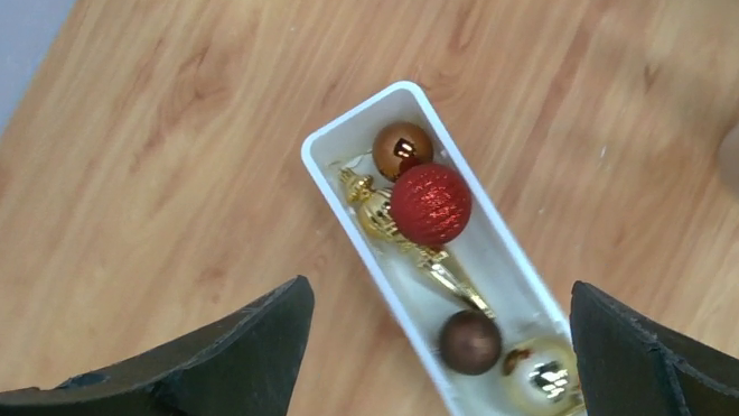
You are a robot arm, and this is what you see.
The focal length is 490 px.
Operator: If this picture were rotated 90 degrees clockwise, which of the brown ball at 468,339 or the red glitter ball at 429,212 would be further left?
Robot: the brown ball
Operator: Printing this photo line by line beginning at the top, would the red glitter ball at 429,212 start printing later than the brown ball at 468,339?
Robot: no
